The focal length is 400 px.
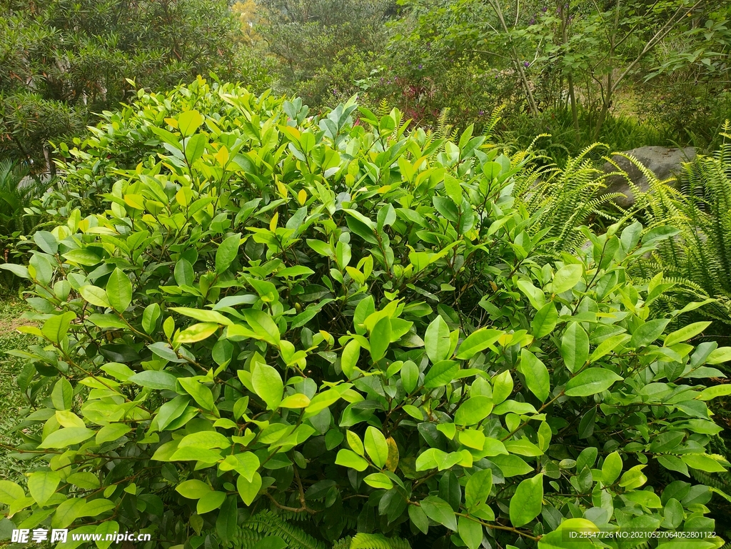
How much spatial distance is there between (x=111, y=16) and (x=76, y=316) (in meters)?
6.36

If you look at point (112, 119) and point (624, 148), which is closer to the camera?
point (112, 119)

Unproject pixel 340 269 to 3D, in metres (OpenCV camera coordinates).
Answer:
(-0.06, -0.01, 1.05)

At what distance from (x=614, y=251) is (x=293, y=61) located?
16196mm

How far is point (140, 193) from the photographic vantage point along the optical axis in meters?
1.23

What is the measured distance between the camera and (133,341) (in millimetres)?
1108

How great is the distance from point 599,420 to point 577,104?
7.01 metres

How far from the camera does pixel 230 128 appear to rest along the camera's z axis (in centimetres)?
204

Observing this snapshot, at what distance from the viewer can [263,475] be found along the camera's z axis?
2.99 feet

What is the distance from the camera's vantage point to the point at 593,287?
121cm

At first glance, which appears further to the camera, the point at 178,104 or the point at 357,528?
the point at 178,104

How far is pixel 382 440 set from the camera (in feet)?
2.51

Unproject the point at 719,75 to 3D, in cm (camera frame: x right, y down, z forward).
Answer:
(518, -291, 593)

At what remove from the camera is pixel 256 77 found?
5152 millimetres

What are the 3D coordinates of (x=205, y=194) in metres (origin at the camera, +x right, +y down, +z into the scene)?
(-0.53, -0.27, 1.35)

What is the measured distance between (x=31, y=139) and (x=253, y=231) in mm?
5921

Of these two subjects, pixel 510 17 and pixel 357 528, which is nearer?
pixel 357 528

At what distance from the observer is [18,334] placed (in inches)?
137

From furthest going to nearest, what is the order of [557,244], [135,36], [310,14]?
[310,14]
[135,36]
[557,244]

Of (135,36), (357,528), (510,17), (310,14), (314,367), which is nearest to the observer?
(357,528)

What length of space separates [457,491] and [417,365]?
256 mm

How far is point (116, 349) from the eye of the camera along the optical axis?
107cm

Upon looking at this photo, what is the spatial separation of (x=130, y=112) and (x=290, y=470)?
305 cm
